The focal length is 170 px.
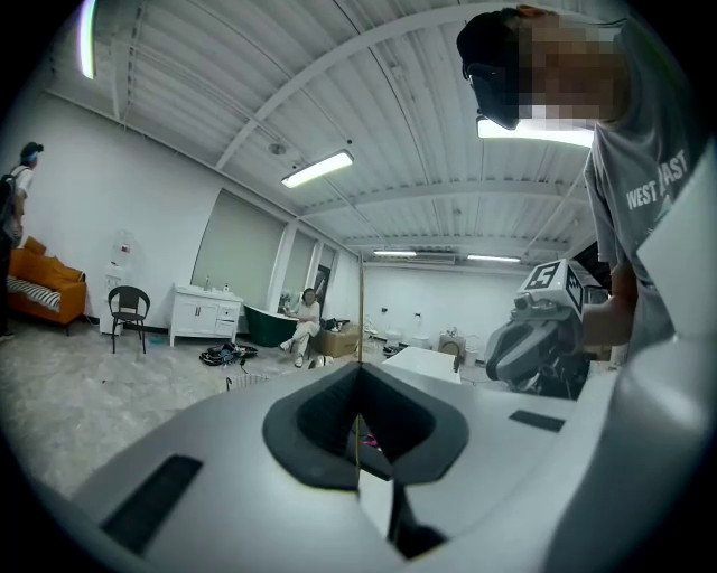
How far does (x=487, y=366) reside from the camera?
148mm

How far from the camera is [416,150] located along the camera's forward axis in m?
1.57

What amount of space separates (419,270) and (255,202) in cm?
464.5

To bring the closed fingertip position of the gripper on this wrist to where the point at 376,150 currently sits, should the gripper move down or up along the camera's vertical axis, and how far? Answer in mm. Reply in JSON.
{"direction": "up", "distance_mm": 1642}

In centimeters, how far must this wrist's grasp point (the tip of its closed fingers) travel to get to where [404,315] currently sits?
527.6

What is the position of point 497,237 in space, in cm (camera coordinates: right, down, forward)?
(286.9, -96.0, 284.9)

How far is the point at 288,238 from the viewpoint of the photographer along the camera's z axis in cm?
350.1

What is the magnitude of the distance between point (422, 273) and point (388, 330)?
6.691 feet

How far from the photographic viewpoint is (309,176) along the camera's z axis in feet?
6.19

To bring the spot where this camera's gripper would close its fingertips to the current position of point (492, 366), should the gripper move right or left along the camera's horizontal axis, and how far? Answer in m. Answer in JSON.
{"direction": "right", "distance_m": 0.134}

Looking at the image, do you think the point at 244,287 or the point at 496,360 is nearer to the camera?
the point at 496,360

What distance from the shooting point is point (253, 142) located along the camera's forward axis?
163.9cm

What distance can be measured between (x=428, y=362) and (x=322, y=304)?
3.65 meters

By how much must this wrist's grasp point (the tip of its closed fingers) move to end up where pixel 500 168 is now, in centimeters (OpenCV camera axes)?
(165.0, -141.6, 129.0)

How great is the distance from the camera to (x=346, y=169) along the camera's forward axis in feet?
6.89

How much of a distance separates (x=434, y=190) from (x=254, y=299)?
12.051ft

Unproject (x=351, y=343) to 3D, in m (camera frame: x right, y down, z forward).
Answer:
(-0.154, 1.203, 3.336)

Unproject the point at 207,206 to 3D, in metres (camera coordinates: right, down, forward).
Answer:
(-2.477, -1.281, 2.083)

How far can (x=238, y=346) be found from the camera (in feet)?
6.71

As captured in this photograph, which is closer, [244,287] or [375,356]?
[244,287]

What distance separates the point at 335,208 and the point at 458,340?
425.5 cm

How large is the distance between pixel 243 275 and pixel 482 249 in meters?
5.31

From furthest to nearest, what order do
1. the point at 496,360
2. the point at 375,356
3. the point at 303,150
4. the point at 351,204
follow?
the point at 375,356 → the point at 351,204 → the point at 303,150 → the point at 496,360

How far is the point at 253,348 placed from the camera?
86.39 inches

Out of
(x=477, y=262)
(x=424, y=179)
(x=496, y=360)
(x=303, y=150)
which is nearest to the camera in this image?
(x=496, y=360)

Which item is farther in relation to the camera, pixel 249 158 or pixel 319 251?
pixel 319 251

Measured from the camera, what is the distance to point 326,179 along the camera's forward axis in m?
2.16
